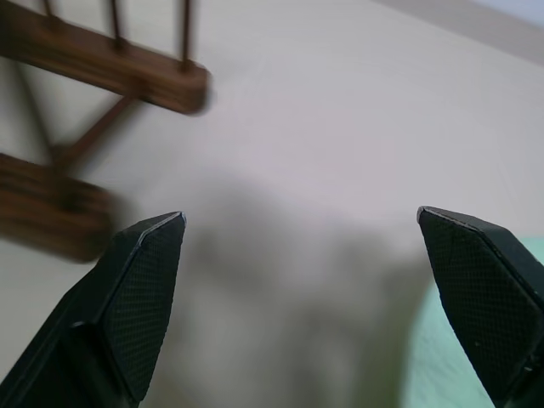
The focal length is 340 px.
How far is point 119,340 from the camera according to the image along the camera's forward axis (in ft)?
0.203

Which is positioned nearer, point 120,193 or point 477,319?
point 477,319

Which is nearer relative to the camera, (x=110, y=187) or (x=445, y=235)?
(x=445, y=235)

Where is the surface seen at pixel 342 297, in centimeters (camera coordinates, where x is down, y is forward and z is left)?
(3.6, 13.2, -2.9)

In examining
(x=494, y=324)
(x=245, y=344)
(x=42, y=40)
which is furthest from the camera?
(x=42, y=40)

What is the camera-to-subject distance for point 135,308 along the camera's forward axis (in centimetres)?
6.8

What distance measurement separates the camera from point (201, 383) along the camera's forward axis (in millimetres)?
100

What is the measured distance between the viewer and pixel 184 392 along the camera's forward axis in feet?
0.318

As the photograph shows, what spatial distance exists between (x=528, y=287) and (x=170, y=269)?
7.9 cm

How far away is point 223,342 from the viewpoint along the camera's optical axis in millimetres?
110

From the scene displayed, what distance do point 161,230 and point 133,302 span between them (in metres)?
0.021

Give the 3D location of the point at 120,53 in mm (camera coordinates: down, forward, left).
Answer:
(-80, 177, 79)

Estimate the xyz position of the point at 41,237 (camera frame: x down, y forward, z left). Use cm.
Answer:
(1.2, 11.8, 8.1)

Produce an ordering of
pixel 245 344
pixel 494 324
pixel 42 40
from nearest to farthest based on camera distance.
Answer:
pixel 494 324 → pixel 245 344 → pixel 42 40

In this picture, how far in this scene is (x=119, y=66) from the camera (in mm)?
174

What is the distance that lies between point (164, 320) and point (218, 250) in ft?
0.158

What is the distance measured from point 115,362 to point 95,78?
0.166 m

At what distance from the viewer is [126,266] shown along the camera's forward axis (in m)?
0.066

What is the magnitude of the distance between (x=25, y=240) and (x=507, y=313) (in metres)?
0.143

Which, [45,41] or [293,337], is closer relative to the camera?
[293,337]

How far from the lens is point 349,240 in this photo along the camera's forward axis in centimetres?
14.9

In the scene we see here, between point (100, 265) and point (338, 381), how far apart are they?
8.6 cm

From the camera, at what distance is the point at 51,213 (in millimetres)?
123
